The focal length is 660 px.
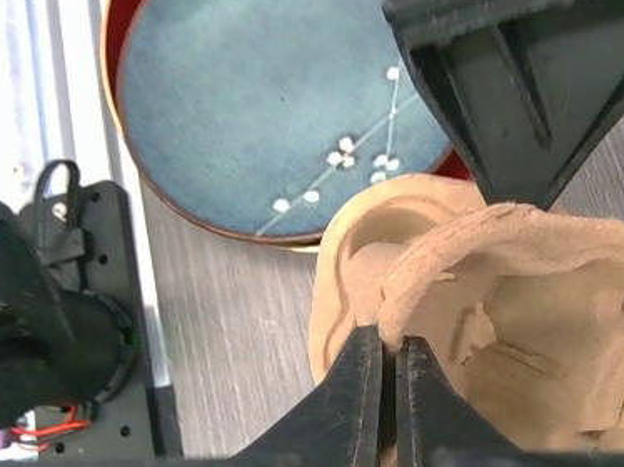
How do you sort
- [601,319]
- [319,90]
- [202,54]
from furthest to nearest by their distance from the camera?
1. [202,54]
2. [319,90]
3. [601,319]

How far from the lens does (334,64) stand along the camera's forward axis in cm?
38.3

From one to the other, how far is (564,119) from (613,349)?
69 millimetres

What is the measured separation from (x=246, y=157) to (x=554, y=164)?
0.750ft

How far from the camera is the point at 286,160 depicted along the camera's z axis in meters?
0.372

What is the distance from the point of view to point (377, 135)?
0.360 meters

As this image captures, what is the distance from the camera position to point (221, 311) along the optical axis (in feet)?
1.244

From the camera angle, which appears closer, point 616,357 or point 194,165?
point 616,357

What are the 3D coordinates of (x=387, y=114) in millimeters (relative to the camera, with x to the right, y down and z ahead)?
(42, -66, 362)

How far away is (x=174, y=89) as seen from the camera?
0.401m

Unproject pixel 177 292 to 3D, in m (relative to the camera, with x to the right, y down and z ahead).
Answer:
(-0.077, 0.035, 0.391)

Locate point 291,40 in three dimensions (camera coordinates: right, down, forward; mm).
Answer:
(-11, -113, 395)

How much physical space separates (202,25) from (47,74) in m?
0.119

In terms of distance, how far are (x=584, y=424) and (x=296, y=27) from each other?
0.290 meters

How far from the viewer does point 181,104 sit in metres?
0.397

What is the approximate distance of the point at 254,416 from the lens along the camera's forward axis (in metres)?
0.357

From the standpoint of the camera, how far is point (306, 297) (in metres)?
0.366

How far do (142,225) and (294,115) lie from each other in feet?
0.376

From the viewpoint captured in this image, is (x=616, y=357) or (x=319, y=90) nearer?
(x=616, y=357)

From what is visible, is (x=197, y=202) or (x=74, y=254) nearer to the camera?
(x=197, y=202)

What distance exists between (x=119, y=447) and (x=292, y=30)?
256 millimetres

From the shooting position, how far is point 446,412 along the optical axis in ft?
0.306

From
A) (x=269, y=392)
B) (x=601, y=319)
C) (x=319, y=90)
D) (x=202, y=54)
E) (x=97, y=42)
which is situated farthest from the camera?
(x=97, y=42)
